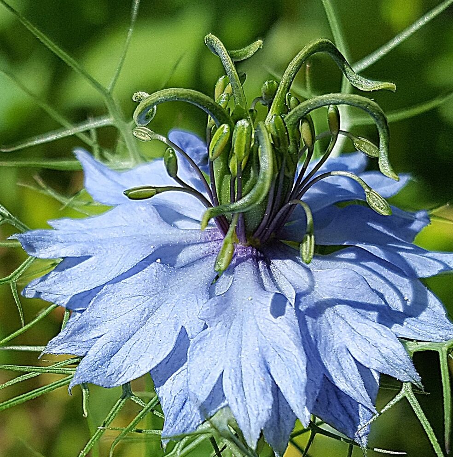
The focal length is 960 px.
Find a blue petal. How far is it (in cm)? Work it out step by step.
Pixel: (105, 247)
Opposite edges: (26, 290), (214, 229)
Apparent size = sqrt((214 - 26)^2 + (290 - 229)^2) = 198 px
True size: about 1.8 cm
Distance = focal length * true size / apparent size = 960 * 1.8 / 198 = 8.7 cm
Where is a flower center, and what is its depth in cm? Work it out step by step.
Pixel: (263, 150)
Opposite edges: (124, 192), (384, 119)
Apparent size = sqrt((384 - 124)^2 + (192 - 119)^2) = 270 px
True size: about 2.5 cm
Distance = focal length * true size / apparent size = 960 * 2.5 / 270 = 8.9 cm
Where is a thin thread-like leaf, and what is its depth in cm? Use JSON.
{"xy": [134, 423], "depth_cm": 8.7}
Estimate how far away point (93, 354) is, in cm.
8.2
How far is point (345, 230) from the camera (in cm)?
9.6
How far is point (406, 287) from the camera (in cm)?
8.9
